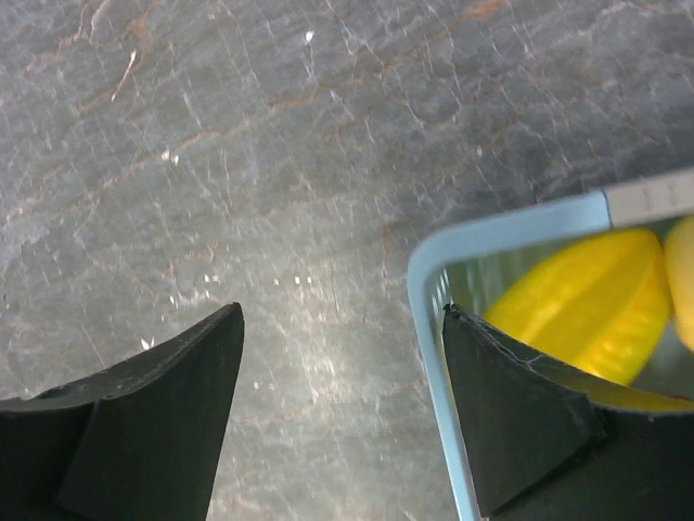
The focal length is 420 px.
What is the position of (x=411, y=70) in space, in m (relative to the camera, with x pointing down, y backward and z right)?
(-0.096, -0.210, 0.032)

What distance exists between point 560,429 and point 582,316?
11.5 centimetres

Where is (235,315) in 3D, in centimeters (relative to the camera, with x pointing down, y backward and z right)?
(1.7, -13.7, -3.6)

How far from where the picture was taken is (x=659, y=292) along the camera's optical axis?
163 millimetres

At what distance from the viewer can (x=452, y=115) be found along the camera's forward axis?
0.209m

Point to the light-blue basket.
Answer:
(510,230)

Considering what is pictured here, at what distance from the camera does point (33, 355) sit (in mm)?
317

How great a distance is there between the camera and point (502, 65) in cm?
19.9

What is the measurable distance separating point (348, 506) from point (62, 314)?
240 mm

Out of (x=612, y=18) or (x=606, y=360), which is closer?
(x=606, y=360)

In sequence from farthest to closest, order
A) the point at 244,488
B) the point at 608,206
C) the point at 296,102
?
1. the point at 244,488
2. the point at 296,102
3. the point at 608,206

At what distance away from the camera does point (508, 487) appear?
0.090m

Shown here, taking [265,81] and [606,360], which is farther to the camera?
[265,81]

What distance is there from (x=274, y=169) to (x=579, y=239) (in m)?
0.157

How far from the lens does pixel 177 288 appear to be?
0.271 m

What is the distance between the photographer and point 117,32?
9.74 inches

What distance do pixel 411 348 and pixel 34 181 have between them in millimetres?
274

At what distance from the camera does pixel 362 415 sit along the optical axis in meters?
0.254
